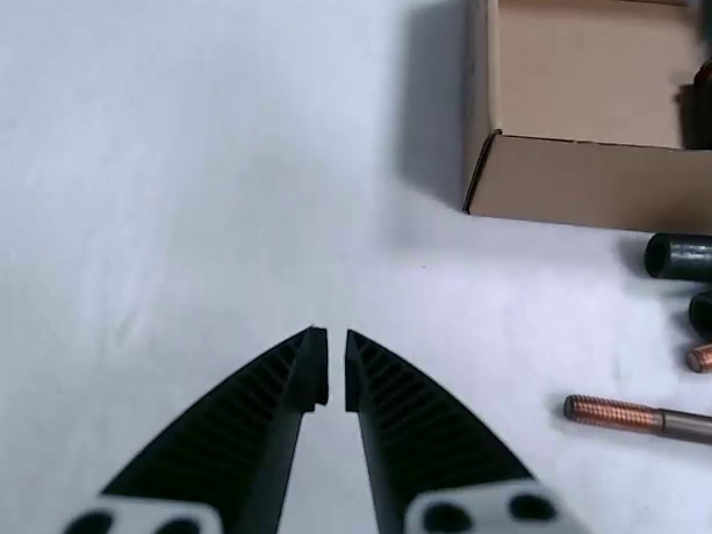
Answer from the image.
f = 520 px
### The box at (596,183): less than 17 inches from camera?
Yes

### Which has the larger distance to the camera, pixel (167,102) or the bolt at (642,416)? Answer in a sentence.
I think pixel (167,102).

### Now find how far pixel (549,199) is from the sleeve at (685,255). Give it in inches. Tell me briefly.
Approximately 2.1 inches.

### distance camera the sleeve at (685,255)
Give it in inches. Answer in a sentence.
The sleeve at (685,255) sits about 7.7 inches away.

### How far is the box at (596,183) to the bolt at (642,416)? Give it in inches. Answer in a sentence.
My estimate is 3.3 inches.

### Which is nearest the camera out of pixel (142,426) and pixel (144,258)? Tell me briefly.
pixel (142,426)

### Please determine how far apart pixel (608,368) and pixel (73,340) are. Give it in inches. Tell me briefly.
Best guess: 7.8 inches.

